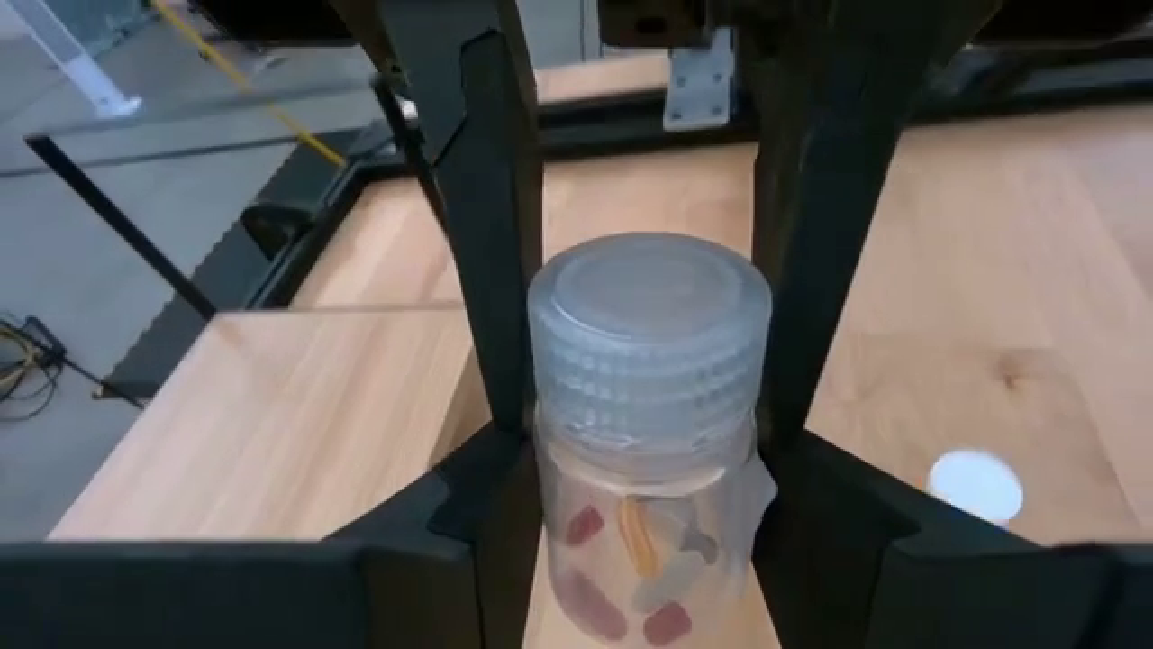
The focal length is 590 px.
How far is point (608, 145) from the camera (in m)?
0.470
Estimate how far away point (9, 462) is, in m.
1.677
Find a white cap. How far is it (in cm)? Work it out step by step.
Location: (651, 300)
Opposite edges: (532, 343), (764, 343)
Span in pixels = 764 - 532 = 232 px
Real span ≈ 3.0 cm
Depth = focal length · real span / span in pixels = 590 · 3.0 / 232 = 7.6 cm
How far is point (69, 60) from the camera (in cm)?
339.7
